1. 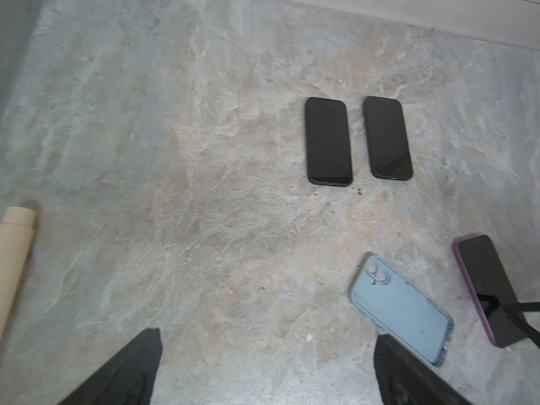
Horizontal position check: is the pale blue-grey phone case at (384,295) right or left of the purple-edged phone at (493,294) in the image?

left

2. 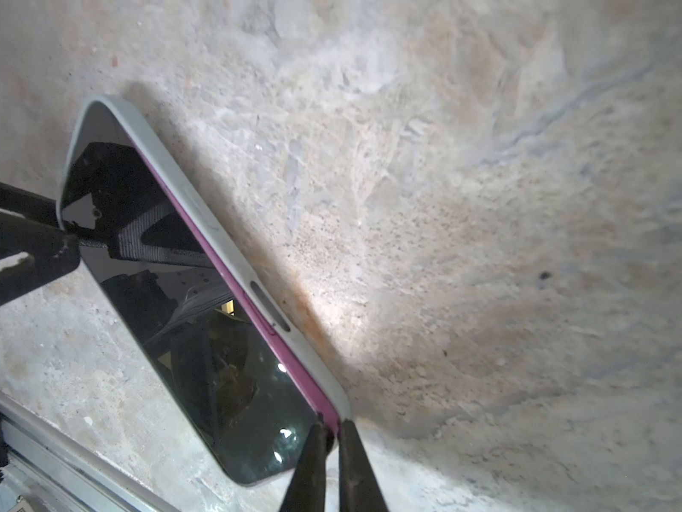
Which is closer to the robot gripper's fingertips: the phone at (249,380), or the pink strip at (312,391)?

pink strip

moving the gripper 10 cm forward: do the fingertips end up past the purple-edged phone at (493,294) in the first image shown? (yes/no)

No

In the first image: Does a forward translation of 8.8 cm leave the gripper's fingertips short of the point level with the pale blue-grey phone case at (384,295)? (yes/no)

Yes

